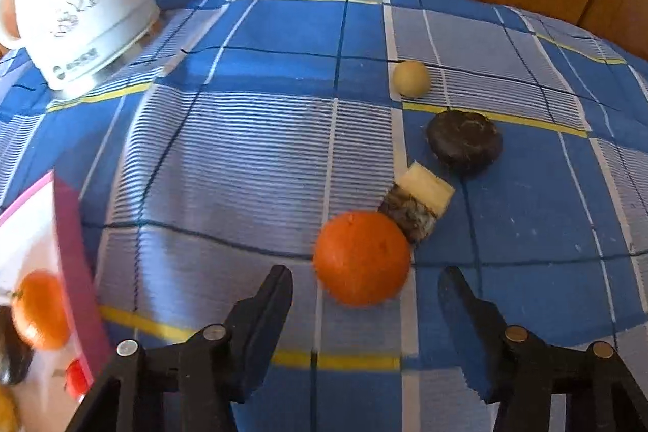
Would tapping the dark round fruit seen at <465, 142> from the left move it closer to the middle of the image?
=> No
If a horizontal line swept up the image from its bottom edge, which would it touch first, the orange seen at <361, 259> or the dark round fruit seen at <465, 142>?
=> The orange
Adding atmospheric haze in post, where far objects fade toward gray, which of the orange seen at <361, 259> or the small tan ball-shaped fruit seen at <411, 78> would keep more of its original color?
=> The orange
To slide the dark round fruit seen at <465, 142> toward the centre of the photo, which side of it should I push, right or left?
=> Right
